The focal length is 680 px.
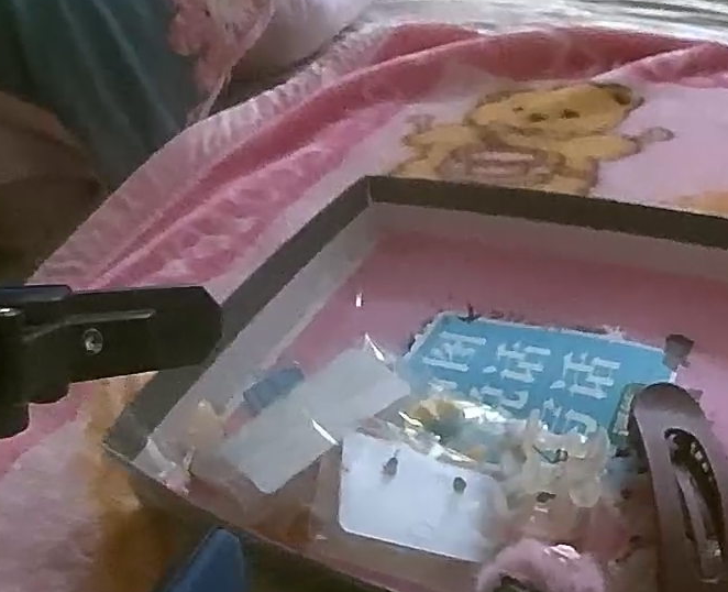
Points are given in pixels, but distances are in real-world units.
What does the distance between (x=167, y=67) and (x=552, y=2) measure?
22.31 inches

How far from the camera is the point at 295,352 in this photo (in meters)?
0.343

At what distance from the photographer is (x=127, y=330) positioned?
0.435ft

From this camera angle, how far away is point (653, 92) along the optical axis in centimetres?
50.8

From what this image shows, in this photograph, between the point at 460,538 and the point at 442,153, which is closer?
the point at 460,538

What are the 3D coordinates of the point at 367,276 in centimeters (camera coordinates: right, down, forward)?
(0.2, -1.1, 38.1)

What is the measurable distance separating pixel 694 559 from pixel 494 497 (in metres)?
0.073

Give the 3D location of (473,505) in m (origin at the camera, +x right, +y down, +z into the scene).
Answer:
(0.035, 0.070, 0.217)

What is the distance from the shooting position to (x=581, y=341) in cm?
29.4

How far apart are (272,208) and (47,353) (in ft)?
1.248

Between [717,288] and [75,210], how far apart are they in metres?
0.570

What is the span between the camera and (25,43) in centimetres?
45.2

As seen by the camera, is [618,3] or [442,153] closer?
[442,153]

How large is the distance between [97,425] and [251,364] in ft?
0.313

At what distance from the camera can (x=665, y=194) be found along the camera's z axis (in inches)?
15.22

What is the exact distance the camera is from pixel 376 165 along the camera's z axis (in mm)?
500

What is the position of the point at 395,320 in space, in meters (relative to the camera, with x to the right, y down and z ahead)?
(0.016, 0.012, 0.343)

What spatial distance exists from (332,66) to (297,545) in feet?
1.744

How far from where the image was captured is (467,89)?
586 mm

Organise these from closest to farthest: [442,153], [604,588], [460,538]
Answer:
[604,588]
[460,538]
[442,153]

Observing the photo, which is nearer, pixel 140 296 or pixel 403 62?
pixel 140 296

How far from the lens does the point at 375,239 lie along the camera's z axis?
405 mm

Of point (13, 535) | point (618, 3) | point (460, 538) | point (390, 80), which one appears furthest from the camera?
point (618, 3)
